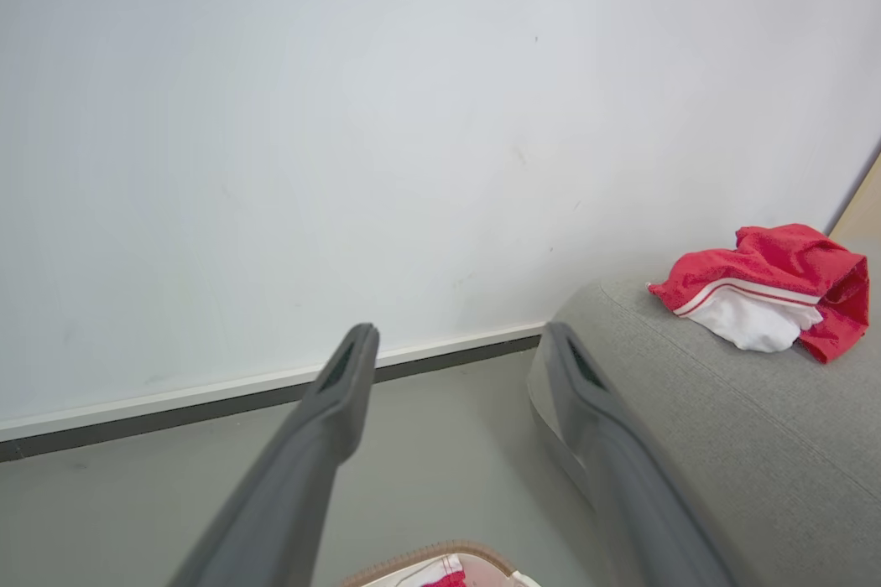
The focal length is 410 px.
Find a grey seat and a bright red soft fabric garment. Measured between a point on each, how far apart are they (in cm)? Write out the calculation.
Grey seat: at (828, 454), depth ≈ 35.3 cm
Bright red soft fabric garment: at (790, 269), depth ≈ 44.0 cm
Difference across the image ≈ 17.6 cm
Depth difference = 44.0 − 35.3 = 8.7 cm
Total distance = √(difference across the image² + depth difference²) = √(17.6² + 8.7²) = 19.6 cm
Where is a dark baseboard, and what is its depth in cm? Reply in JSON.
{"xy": [171, 416], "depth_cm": 62.0}
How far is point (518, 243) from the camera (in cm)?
76.2
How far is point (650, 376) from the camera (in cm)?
47.1
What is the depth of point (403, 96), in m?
0.53
